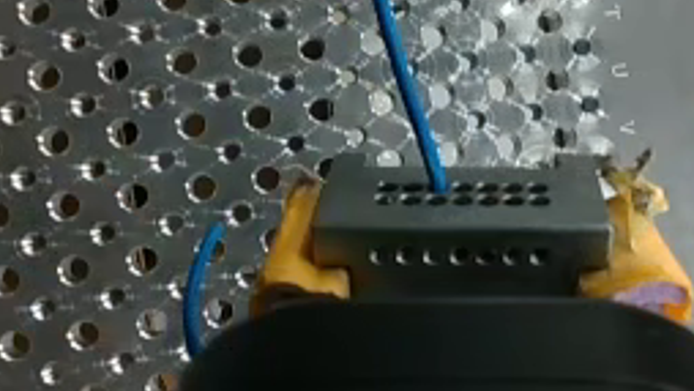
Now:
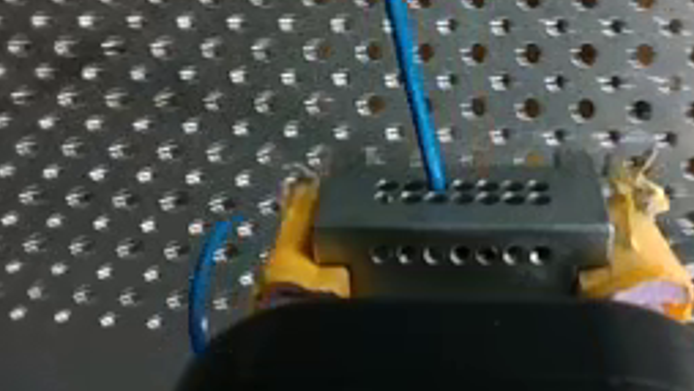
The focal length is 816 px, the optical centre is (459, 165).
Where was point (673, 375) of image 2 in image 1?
on the gripper
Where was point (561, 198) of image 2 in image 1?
on the gripper
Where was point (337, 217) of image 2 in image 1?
on the gripper
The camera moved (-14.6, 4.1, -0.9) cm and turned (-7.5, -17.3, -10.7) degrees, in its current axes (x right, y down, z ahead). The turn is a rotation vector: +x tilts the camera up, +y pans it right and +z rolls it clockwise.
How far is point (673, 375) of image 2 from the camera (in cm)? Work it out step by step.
Same point in image 1: it moves with the camera, so can't triangulate
Depth by eye ≈ 8.1 cm
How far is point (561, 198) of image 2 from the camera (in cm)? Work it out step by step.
Same point in image 1: it moves with the camera, so can't triangulate
Depth by eye ≈ 12.4 cm
